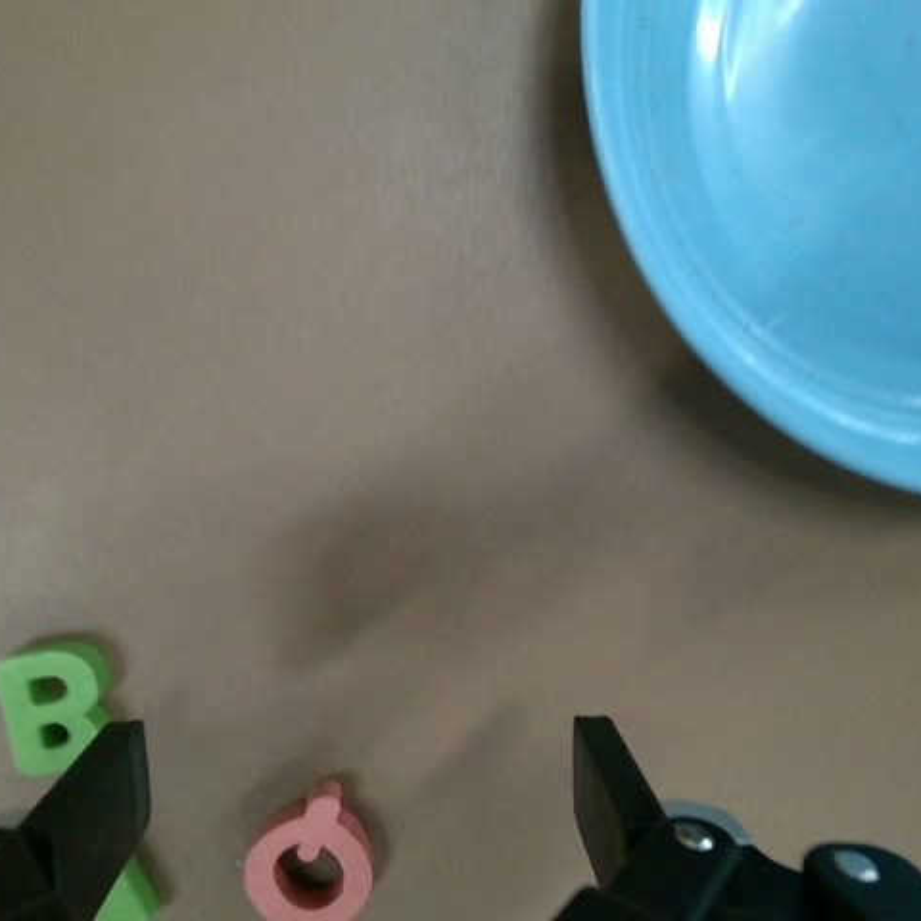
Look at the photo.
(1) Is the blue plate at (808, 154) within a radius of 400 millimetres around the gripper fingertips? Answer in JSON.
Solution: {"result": true}
